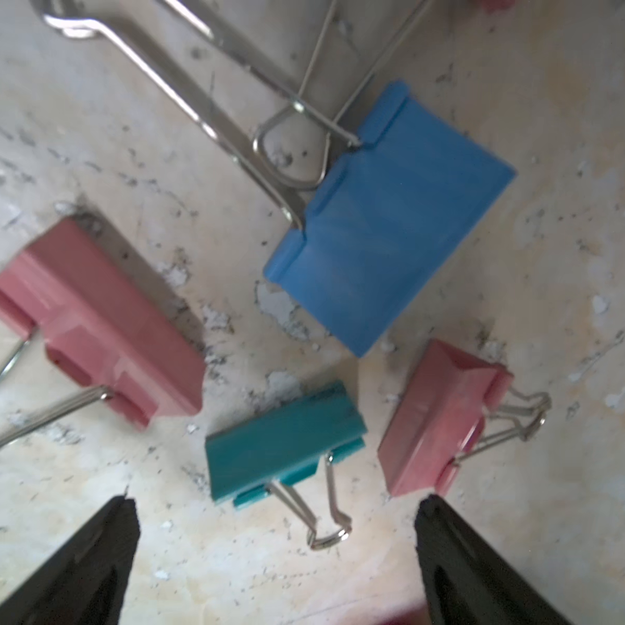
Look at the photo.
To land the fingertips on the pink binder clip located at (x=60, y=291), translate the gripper 45 mm left, 60 mm up and 3 mm forward.
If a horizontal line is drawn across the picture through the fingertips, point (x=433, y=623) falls below it.
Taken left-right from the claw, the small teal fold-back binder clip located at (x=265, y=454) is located 6 mm left.
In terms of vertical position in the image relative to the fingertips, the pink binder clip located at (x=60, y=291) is further up.
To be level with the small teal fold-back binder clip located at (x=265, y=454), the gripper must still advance 15 mm.
